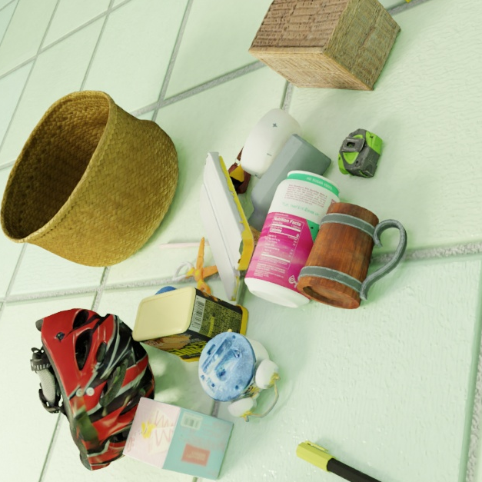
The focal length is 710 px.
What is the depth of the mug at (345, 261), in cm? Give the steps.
Endpoints: (368, 209), (329, 305)
True size ≈ 12.5 cm
Size in the image = √((368 - 329)² + (305 - 209)²) = 104 px
Depth = focal length · true size / size in the image = 710 · 12.5 / 104 = 85.3 cm
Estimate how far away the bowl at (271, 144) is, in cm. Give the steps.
Endpoints: (289, 114), (242, 168)
True size ≈ 10.4 cm
Size in the image = √((289 - 242)² + (168 - 114)²) = 72 px
Depth = focal length · true size / size in the image = 710 · 10.4 / 72 = 102.6 cm
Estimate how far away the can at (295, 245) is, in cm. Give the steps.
Endpoints: (311, 172), (272, 303)
True size ≈ 17.8 cm
Size in the image = √((311 - 272)² + (303 - 172)²) = 137 px
Depth = focal length · true size / size in the image = 710 · 17.8 / 137 = 92.2 cm
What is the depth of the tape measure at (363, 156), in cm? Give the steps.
Endpoints: (361, 128), (361, 177)
True size ≈ 6.5 cm
Size in the image = 177 - 128 = 49 px
Depth = focal length · true size / size in the image = 710 · 6.5 / 49 = 94.2 cm
